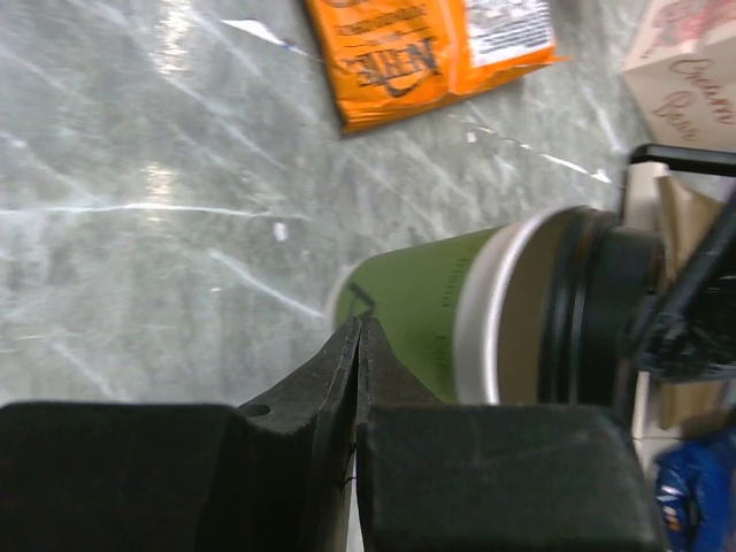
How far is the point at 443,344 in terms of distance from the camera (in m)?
0.137

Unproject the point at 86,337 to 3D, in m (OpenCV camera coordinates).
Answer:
(-0.101, 0.022, 0.156)

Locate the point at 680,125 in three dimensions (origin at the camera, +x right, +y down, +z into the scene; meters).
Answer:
(0.281, -0.136, 0.414)

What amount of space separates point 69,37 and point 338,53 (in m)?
0.104

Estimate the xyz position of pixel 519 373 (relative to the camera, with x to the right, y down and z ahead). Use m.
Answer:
(0.039, 0.027, 0.122)

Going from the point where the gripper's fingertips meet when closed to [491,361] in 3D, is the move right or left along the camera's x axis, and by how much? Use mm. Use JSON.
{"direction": "right", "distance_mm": 36}

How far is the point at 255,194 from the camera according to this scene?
194mm

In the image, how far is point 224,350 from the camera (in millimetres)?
185

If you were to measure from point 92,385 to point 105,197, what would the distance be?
67 mm

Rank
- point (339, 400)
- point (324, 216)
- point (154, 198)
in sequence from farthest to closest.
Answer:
point (324, 216) > point (154, 198) > point (339, 400)

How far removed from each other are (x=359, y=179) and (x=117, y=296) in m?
0.120

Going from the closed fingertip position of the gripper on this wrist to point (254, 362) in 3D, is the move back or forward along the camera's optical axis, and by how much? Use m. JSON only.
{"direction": "forward", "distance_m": 0.043}

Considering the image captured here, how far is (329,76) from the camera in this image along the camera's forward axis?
21.7 cm

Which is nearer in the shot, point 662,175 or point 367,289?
point 367,289

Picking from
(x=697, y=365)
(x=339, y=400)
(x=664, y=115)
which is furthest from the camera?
(x=664, y=115)

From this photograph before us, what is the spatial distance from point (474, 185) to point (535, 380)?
178 millimetres

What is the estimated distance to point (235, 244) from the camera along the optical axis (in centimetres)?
18.9

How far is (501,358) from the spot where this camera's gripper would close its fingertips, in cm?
4.8

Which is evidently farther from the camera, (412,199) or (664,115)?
(664,115)

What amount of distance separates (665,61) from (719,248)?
0.365 meters

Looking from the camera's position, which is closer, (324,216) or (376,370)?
(376,370)

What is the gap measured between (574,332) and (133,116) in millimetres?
167

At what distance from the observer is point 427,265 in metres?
0.164

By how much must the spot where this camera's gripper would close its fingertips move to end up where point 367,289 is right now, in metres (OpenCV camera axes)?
(0.002, -0.012, 0.042)

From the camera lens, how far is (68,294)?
0.502 ft

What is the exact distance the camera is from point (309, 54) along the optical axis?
0.211 meters

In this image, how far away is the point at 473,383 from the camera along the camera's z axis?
4.95 inches
